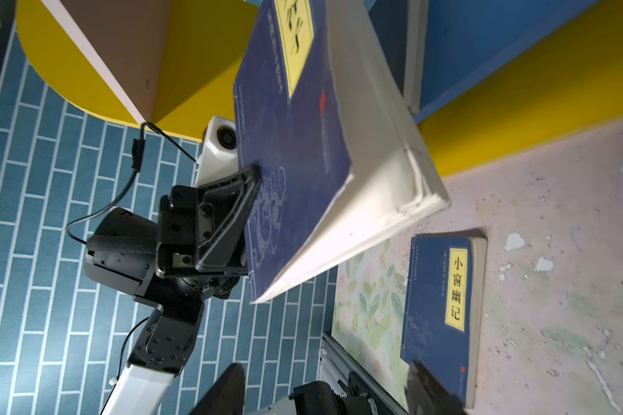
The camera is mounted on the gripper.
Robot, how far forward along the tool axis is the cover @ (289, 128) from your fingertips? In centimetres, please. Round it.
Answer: Approx. 6 cm
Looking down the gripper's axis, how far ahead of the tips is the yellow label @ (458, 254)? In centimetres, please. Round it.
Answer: Approx. 21 cm
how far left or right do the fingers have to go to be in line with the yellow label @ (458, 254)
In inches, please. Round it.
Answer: Right by 7 in
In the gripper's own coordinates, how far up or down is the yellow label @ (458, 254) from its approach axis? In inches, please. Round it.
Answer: Down by 3 in
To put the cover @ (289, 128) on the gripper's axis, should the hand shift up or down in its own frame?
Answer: Up
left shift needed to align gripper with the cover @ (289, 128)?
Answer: Yes
